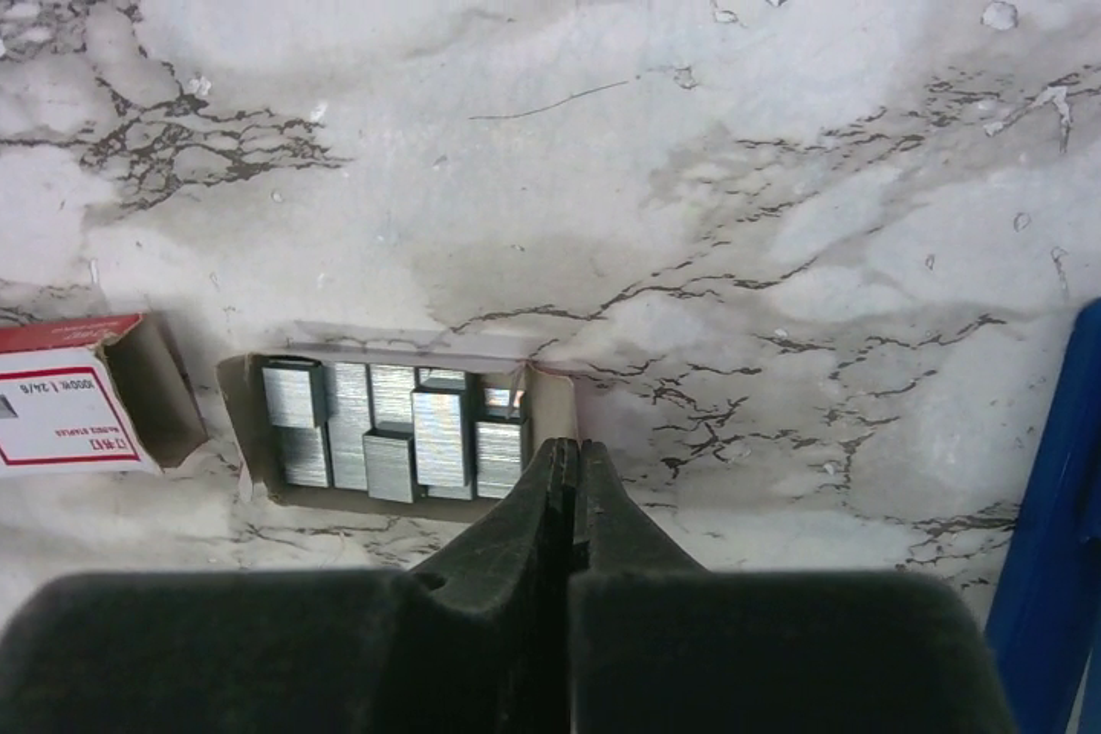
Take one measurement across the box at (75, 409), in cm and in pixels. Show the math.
Actual span ≈ 4.0 cm
Opposite edges: (70, 321), (79, 472)
Span in the image = √((79 - 70)² + (472 - 321)²) = 151 px
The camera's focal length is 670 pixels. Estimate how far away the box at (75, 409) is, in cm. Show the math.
Depth = focal length × actual span / span in the image = 670 × 4.0 / 151 = 17.7 cm
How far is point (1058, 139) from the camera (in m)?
0.130
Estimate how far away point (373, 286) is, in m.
0.162
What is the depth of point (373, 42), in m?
0.145
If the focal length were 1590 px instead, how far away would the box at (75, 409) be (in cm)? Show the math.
Depth = focal length × actual span / span in the image = 1590 × 4.0 / 151 = 42.1 cm
